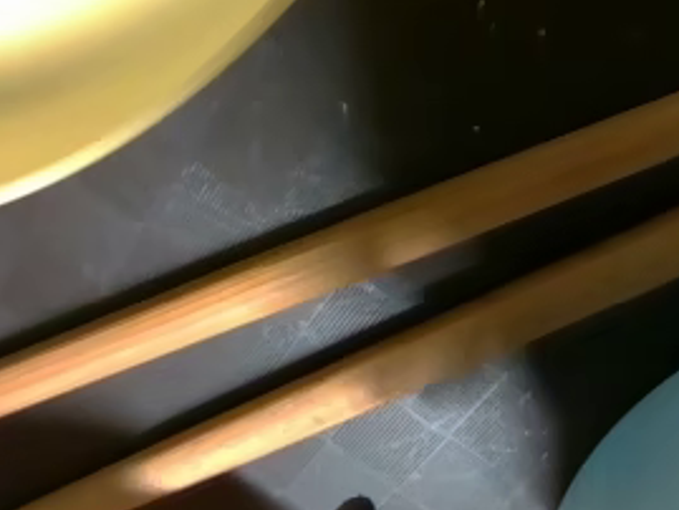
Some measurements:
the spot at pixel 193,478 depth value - 12.3 centimeters
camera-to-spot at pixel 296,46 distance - 9.6 centimeters
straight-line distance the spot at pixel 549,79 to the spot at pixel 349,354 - 4.5 centimeters
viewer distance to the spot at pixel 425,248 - 9.9 centimeters
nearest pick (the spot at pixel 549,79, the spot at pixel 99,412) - The spot at pixel 549,79
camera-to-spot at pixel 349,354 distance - 11.0 centimeters
